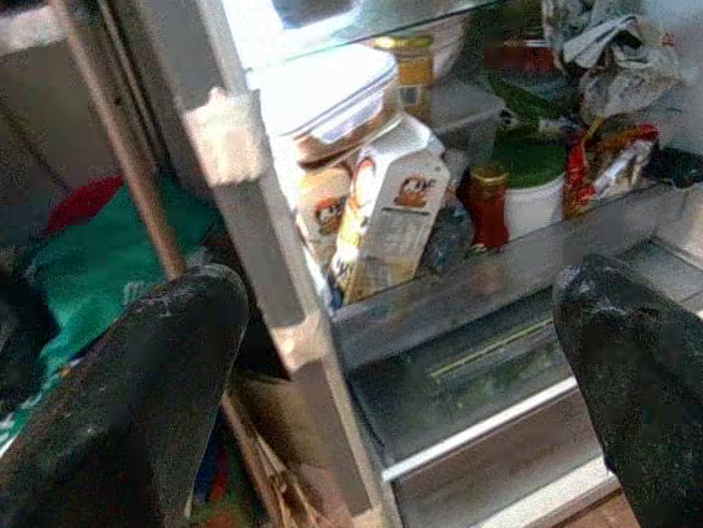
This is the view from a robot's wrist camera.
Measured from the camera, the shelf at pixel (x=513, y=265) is 58 centimetres away.
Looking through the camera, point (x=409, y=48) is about 51 centimetres away.
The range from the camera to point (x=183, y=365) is 7 centimetres.
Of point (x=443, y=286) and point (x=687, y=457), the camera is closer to point (x=687, y=457).
